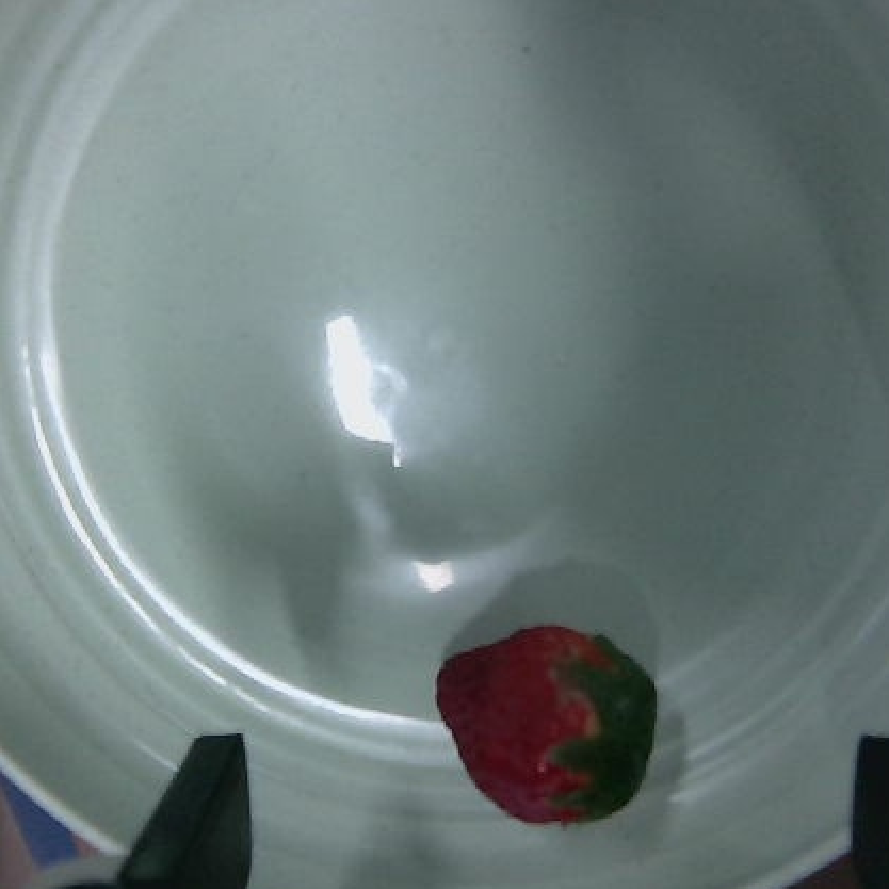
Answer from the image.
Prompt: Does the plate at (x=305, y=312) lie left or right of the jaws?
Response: Left, judging by the image.

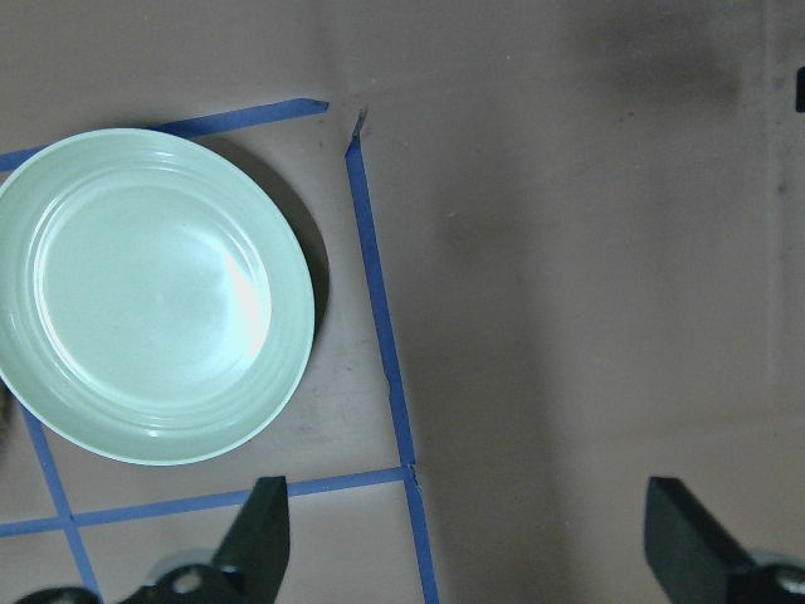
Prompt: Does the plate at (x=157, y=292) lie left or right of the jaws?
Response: Left, judging by the image.

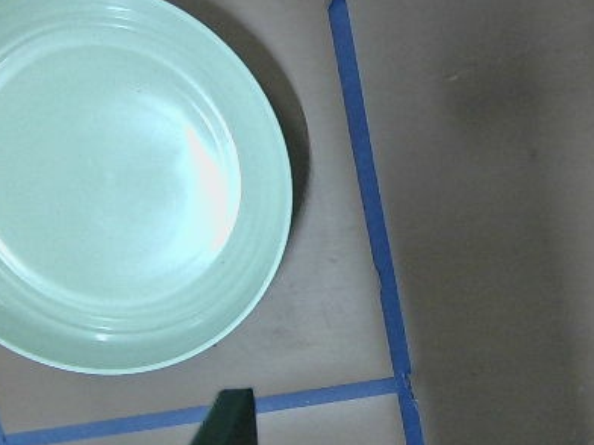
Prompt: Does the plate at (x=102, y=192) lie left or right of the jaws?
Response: Left, judging by the image.

